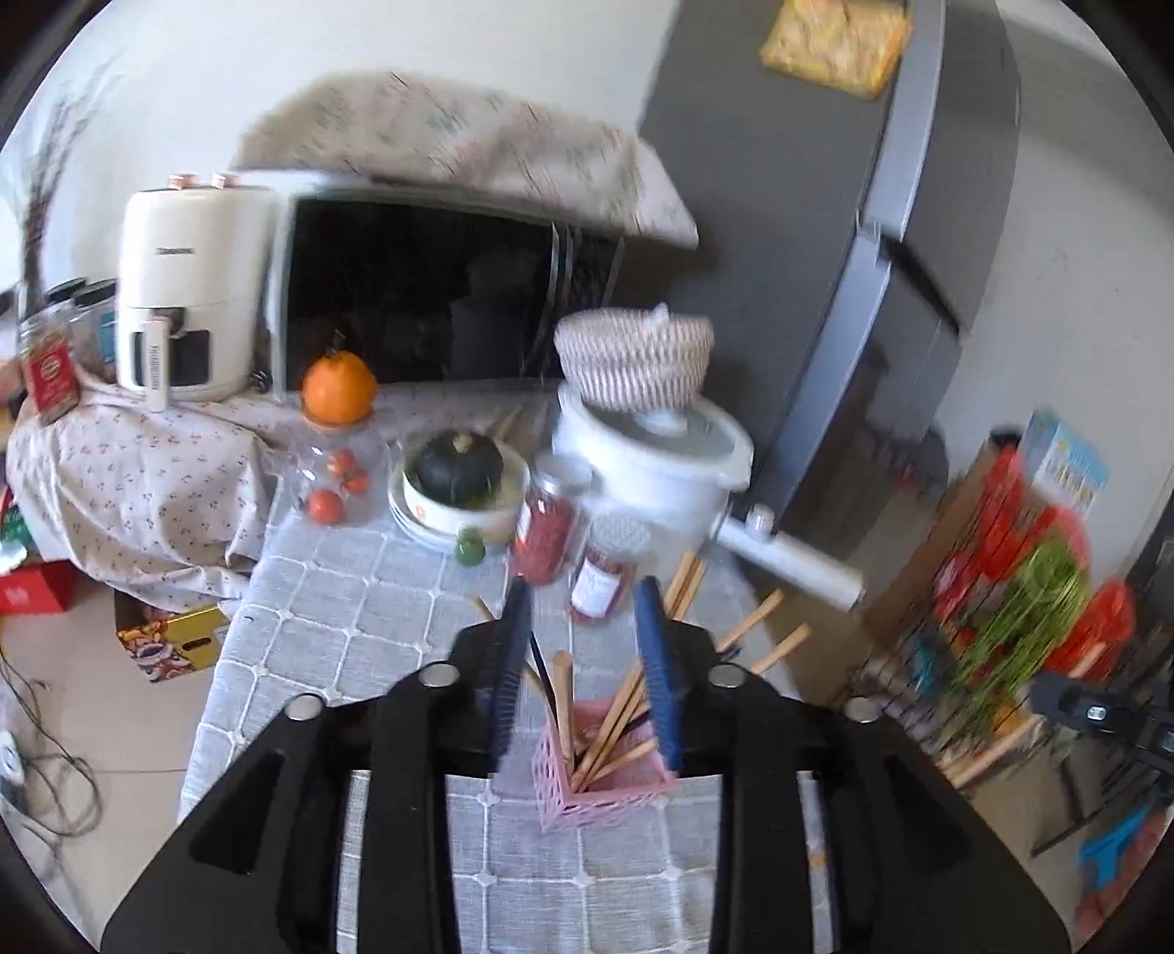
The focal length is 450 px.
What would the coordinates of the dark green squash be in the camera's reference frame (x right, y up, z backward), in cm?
-14.0, 1.5, -48.4

